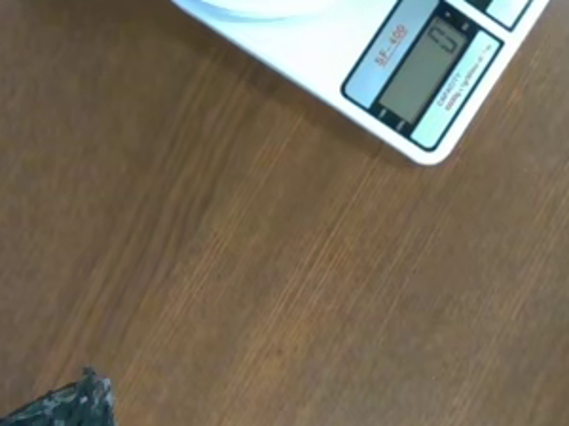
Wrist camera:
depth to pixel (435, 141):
0.297 meters.
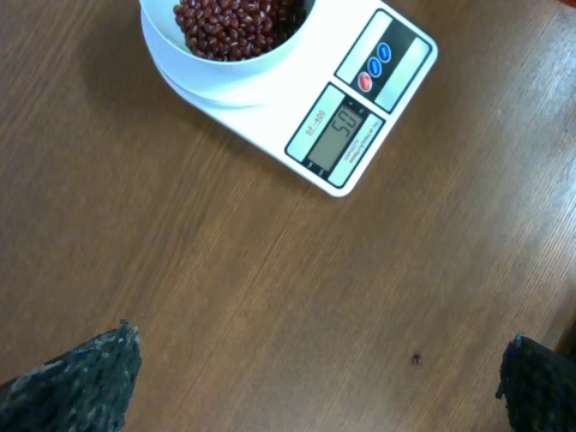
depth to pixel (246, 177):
0.333 meters.
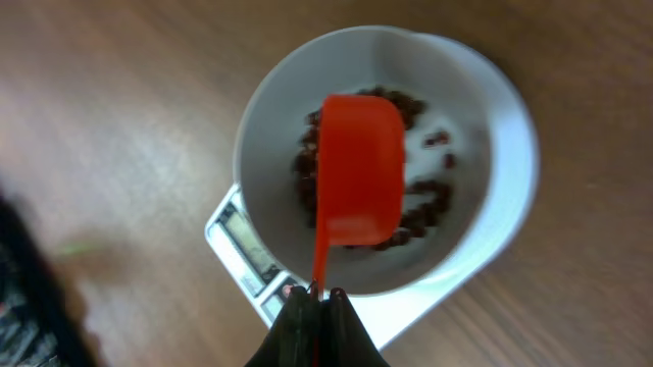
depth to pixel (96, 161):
0.358 meters.
